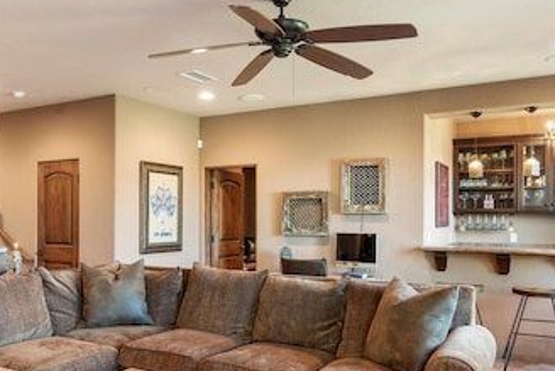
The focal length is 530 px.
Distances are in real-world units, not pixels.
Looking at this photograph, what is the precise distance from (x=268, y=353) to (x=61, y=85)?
3.66m

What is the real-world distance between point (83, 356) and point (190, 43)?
2.43 m

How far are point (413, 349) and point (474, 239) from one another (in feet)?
16.0

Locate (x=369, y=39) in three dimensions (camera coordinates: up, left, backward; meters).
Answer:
(0.77, -0.49, -2.96)

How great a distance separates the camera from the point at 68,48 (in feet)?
13.7

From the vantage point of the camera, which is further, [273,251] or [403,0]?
[273,251]

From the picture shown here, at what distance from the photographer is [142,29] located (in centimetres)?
383

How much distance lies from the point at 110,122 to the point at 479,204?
15.7ft

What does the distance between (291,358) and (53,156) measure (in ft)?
14.3

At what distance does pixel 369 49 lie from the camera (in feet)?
14.2

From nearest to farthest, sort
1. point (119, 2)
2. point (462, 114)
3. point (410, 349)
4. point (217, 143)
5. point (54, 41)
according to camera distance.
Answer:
point (410, 349) < point (119, 2) < point (54, 41) < point (462, 114) < point (217, 143)

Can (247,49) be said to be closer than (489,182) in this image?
Yes

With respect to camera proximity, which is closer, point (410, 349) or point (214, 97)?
point (410, 349)

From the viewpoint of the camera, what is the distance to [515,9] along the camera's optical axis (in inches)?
141

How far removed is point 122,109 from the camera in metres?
5.83

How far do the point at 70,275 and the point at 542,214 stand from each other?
5838 millimetres

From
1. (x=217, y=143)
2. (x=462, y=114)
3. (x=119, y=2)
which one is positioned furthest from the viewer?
(x=217, y=143)

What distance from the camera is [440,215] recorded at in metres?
6.43

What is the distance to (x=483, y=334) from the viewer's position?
302 cm

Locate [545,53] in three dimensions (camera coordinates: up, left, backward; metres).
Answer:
(1.05, -2.15, -4.51)

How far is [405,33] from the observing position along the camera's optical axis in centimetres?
290

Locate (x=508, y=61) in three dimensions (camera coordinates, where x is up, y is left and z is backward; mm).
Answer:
(1031, -1954, -4733)

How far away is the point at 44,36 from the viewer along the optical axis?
154 inches
